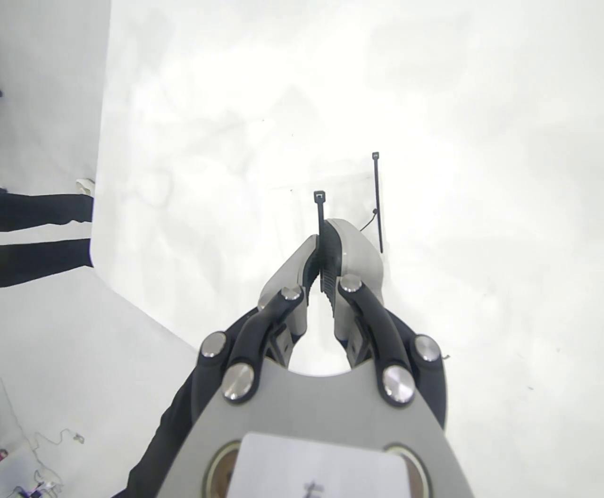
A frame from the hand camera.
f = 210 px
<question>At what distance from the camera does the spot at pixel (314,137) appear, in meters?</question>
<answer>roughly 0.197 m</answer>
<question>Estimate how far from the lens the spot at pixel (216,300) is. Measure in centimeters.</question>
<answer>roughly 27.6 cm</answer>
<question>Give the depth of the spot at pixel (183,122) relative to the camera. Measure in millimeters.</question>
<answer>roughly 229 mm</answer>
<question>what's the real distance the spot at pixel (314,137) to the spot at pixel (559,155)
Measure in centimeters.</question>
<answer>roughly 18.8 cm</answer>
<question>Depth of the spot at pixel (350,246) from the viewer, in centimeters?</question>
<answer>roughly 9.8 cm</answer>
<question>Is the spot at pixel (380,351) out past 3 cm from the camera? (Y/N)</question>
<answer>Y</answer>
